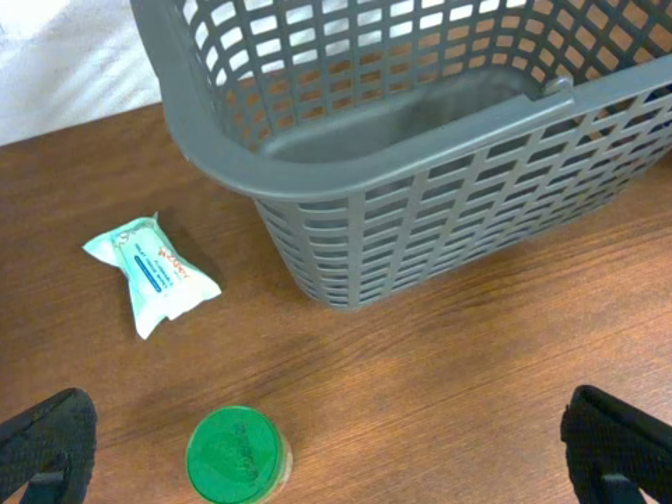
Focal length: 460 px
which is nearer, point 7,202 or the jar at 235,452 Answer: the jar at 235,452
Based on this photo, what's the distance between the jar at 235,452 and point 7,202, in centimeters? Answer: 43.9 cm
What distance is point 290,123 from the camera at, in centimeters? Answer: 52.0 cm
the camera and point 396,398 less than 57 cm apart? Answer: yes
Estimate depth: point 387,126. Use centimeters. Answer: 53.3 cm
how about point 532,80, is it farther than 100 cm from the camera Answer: no
